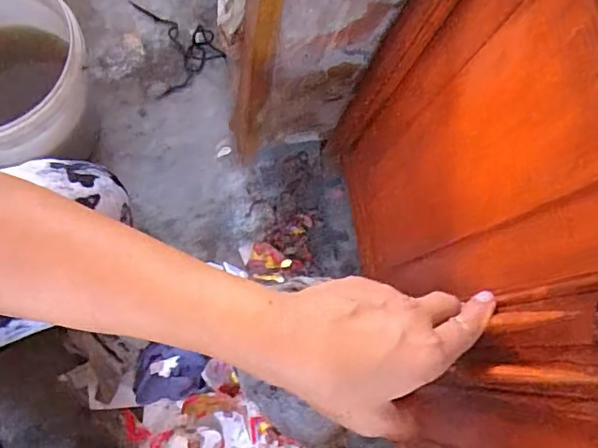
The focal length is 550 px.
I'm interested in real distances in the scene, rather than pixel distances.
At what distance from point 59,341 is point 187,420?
0.710ft

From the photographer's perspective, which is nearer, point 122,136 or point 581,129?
point 581,129

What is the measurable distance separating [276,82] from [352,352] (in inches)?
16.10

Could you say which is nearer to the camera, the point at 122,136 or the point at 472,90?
the point at 472,90

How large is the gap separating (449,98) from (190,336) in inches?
11.34

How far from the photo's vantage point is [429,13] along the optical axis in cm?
48.2

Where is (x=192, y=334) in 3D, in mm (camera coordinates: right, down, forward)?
(-61, 63, 310)

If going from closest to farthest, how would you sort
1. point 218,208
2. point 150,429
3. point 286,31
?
1. point 286,31
2. point 150,429
3. point 218,208

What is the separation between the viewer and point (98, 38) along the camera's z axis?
3.023ft

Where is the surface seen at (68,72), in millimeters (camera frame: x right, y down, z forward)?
(-284, -187, 629)

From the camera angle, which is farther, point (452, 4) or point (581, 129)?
point (452, 4)

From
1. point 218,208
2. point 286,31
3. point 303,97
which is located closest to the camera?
point 286,31

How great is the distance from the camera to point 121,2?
37.11 inches

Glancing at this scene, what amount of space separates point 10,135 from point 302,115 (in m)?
0.382

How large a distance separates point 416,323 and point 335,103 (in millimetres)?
441

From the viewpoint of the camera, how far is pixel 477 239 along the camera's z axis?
0.433 metres

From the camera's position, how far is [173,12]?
3.179ft

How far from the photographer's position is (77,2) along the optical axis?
926mm

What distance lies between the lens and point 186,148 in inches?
35.37

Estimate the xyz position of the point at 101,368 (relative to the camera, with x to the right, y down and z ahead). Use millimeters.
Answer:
(-287, 211, 771)

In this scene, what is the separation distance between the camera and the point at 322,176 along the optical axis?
90.2 centimetres

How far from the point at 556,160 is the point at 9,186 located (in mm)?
324

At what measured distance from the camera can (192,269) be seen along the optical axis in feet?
1.069
